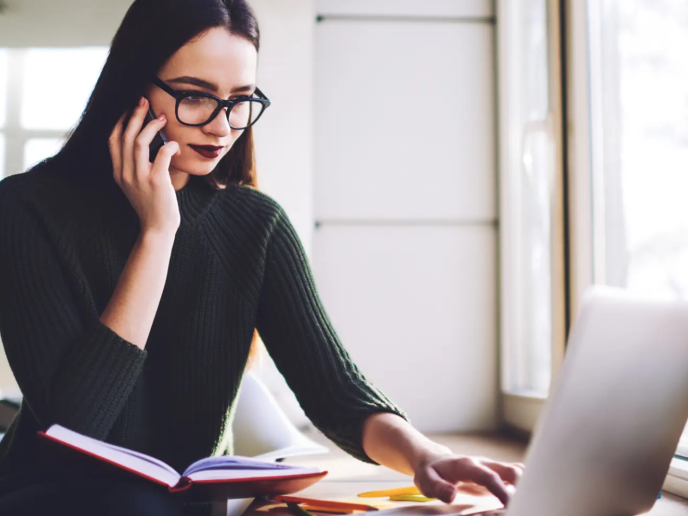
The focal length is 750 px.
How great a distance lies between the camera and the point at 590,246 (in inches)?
61.2

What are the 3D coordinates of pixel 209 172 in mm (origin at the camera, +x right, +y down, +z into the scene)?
(-224, -142, 1266)

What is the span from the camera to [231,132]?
1159 mm

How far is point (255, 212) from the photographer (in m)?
1.26

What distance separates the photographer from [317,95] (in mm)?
2337

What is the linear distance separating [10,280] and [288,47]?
149 centimetres

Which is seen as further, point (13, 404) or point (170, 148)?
point (13, 404)

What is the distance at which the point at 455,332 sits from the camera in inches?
89.6

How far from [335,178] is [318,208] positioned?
11 cm

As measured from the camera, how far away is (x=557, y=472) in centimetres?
60

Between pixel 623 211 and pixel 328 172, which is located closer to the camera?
pixel 623 211

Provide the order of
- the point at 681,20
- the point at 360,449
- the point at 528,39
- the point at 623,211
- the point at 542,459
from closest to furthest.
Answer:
the point at 542,459 → the point at 360,449 → the point at 681,20 → the point at 623,211 → the point at 528,39

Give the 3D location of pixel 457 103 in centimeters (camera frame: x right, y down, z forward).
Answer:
(36, -48, 233)

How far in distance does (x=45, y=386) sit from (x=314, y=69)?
1584 millimetres

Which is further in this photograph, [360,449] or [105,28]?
[105,28]

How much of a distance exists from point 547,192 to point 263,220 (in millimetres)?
842

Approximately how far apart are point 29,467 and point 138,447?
0.15m

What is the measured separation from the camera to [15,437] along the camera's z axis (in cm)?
105

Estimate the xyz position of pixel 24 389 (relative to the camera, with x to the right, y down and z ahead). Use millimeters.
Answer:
(-410, 169, 988)

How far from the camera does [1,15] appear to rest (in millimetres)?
2436

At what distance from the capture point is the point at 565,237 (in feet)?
5.34

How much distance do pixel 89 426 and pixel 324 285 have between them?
4.44 feet

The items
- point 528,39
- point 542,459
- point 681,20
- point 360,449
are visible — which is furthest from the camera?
point 528,39
